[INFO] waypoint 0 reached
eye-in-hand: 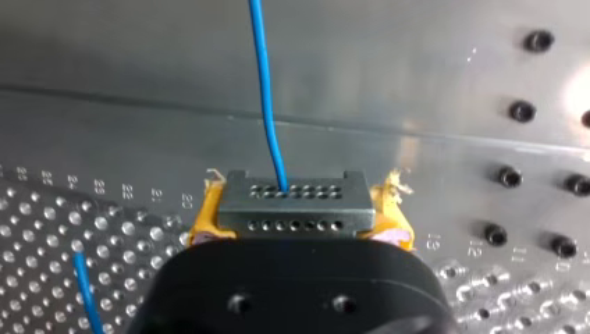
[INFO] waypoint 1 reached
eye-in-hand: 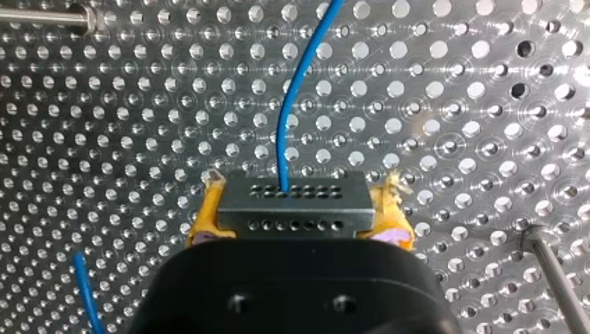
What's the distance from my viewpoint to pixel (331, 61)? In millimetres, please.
232 mm
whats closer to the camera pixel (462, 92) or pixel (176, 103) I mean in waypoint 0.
pixel (462, 92)
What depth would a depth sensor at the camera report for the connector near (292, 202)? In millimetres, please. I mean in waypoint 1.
123 mm
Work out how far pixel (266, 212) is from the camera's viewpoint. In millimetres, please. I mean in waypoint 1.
121 mm
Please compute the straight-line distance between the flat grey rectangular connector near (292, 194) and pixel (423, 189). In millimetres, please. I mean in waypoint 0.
109 mm
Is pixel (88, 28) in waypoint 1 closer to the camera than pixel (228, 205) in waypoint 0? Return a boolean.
false
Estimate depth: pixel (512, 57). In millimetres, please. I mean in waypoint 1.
206 mm
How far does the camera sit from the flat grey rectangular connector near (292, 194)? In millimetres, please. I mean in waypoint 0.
123 mm
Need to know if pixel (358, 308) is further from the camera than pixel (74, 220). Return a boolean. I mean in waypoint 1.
false
